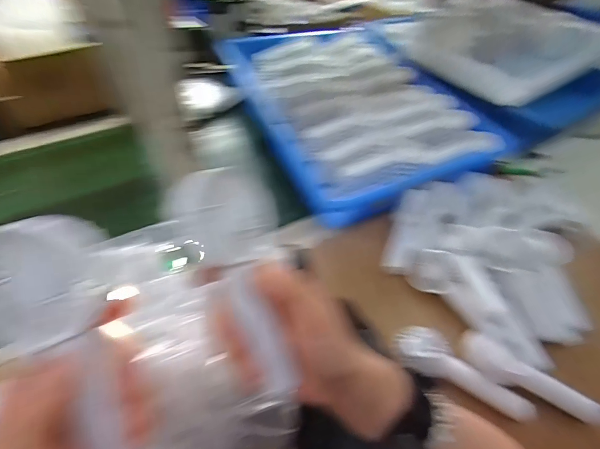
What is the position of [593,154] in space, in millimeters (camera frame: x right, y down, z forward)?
(680, -162, 763)

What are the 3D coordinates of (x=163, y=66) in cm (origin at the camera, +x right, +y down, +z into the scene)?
(-33.8, -39.2, 81.4)

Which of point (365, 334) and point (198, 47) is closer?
point (365, 334)

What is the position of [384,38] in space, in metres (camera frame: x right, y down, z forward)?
(0.208, -0.457, 0.808)

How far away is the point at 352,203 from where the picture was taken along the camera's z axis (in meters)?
0.51

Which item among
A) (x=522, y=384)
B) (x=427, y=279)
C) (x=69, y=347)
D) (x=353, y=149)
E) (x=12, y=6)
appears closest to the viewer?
(x=69, y=347)

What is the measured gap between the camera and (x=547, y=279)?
1.453ft

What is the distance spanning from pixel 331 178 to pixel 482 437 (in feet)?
1.21

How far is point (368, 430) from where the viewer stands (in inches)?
9.19

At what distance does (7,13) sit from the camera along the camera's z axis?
0.62 m

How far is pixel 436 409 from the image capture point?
257 millimetres

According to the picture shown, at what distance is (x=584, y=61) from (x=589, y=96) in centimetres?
15.8

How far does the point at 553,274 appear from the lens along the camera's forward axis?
44.8 centimetres

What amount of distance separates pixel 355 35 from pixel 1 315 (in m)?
0.90

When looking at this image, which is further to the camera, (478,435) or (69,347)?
(478,435)

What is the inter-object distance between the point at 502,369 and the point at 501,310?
0.07m

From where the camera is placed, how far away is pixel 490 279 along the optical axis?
0.43 m

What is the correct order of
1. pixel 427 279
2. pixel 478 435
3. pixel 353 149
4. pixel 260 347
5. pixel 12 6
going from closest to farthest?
pixel 260 347 < pixel 478 435 < pixel 427 279 < pixel 353 149 < pixel 12 6

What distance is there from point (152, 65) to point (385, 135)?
1.971 ft

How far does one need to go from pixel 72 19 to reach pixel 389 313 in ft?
2.80

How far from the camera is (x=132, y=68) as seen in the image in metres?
0.79

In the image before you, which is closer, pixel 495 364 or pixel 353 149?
pixel 495 364

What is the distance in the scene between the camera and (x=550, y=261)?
1.511 feet
